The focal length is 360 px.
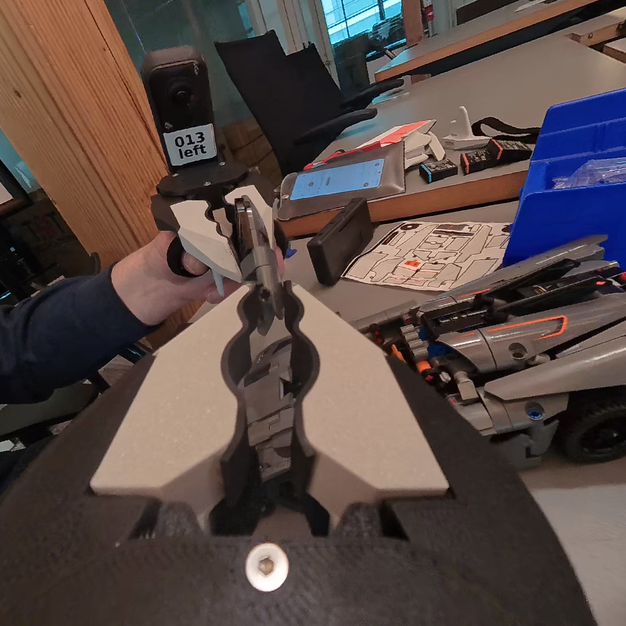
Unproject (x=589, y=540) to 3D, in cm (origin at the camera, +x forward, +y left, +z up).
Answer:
(18.4, -12.7, -10.8)

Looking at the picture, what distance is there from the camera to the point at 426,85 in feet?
4.244

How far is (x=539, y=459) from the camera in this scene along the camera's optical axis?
0.210 meters

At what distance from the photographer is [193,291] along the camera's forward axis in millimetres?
315

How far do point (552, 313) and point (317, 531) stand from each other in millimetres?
182

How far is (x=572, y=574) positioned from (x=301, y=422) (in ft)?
0.155

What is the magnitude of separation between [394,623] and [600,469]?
0.219 metres

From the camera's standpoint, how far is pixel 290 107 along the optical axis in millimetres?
1292

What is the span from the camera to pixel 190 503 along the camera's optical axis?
64mm

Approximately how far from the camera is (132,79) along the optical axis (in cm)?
56.1

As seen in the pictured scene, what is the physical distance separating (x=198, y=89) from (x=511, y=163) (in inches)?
16.18

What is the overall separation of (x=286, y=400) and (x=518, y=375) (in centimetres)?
13.0

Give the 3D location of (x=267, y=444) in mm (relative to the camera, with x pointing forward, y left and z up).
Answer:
(218, 31, -82)

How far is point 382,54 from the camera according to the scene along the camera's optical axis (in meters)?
5.059

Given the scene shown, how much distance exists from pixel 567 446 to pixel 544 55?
3.827 ft

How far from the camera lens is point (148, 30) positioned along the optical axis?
9.547ft

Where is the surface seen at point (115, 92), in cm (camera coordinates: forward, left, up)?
(53.1, 31.4, 34.3)

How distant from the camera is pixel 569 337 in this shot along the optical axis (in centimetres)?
20.3
